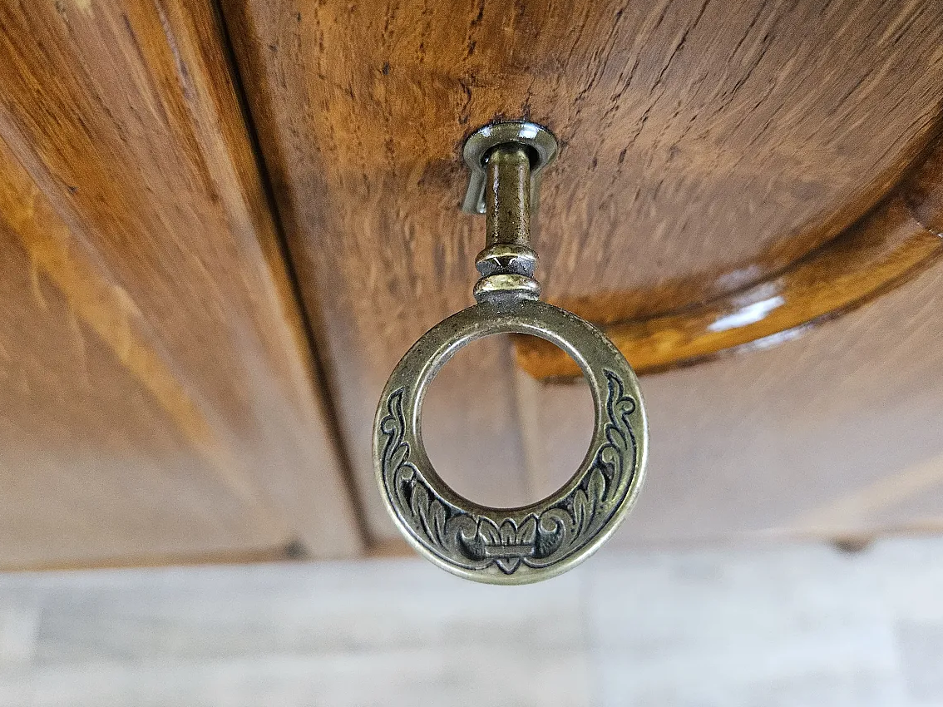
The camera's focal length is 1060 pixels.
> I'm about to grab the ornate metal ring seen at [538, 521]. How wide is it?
31 mm
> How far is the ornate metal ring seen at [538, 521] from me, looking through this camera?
118 mm
